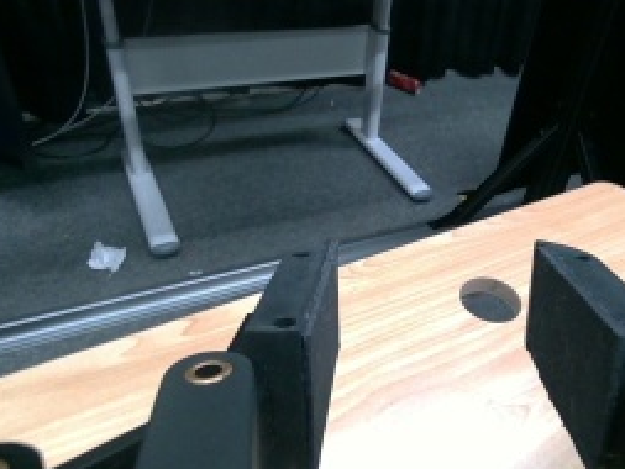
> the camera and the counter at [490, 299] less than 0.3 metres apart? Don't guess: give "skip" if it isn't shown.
nope
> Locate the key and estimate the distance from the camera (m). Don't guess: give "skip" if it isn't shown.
skip
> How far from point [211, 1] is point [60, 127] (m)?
Estimated: 0.61 metres.
